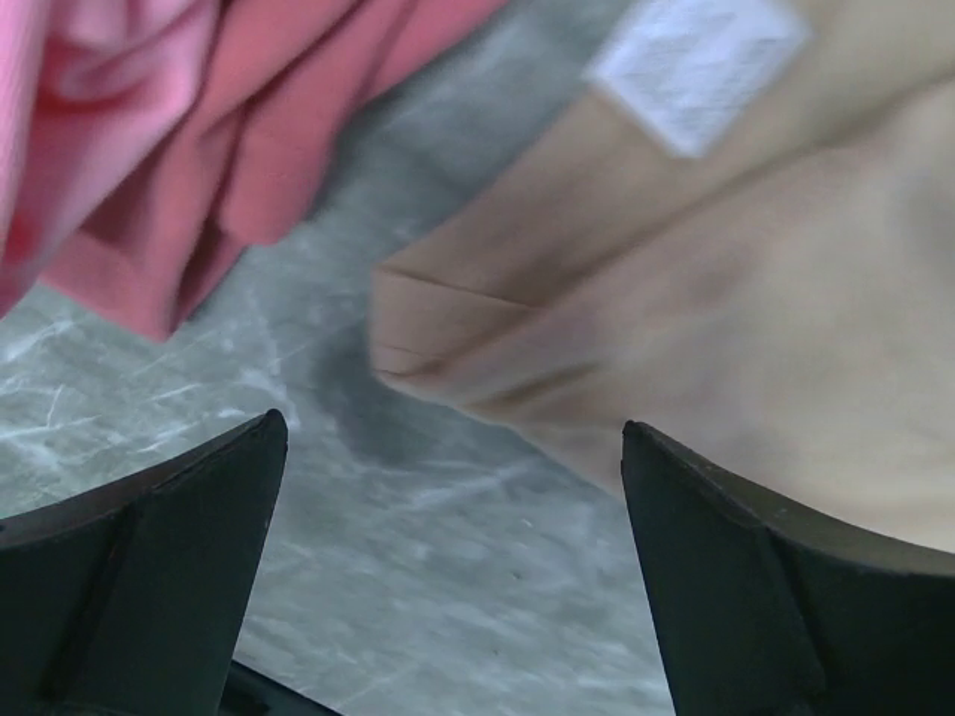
- Estimate how much forward motion is left before the fingertips draw level with the beige cloth at x=746, y=284. (in cm)
- Approximately 2.8 cm
- Checking alignment with the white label at x=694, y=60: does the arm go left or right?
- Right
- hmm, the beige cloth at x=746, y=284... left of my hand or right?
- Right
